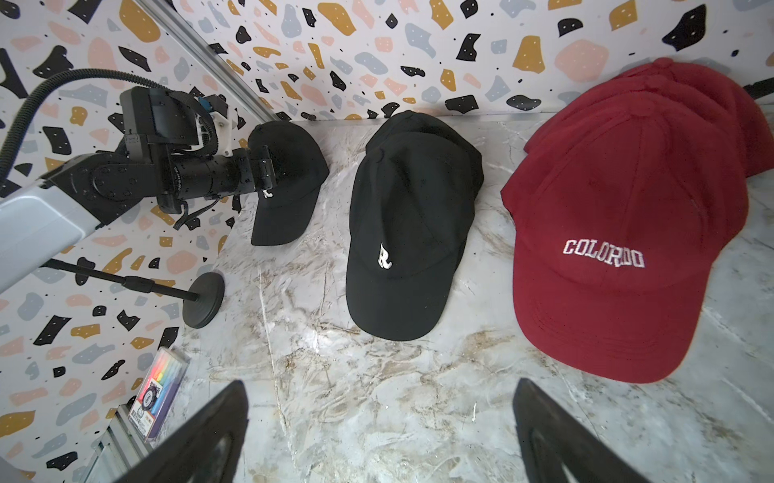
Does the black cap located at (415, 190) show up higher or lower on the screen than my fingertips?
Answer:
Higher
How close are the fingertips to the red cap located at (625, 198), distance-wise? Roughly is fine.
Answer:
About 11 inches
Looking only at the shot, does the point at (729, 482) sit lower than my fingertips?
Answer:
Yes
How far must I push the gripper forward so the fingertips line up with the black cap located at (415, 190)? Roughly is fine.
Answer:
About 11 inches
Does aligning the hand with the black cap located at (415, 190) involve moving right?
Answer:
Yes
